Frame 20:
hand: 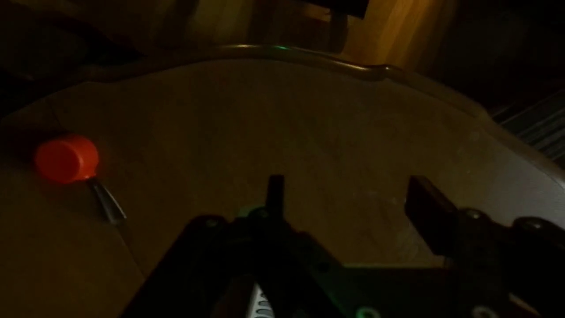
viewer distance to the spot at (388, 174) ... 15.9 in
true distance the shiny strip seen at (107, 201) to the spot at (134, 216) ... 1.4 in
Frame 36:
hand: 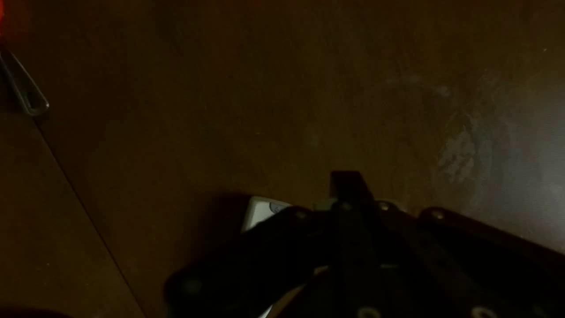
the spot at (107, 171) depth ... 11.1 in
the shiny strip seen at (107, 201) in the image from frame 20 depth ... 15.7 in
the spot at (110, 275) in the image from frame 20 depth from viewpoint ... 16.6 in
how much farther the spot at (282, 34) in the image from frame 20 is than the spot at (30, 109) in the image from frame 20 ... 26.3 in
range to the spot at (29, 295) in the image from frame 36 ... 11.7 in
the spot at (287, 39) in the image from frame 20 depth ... 41.2 in
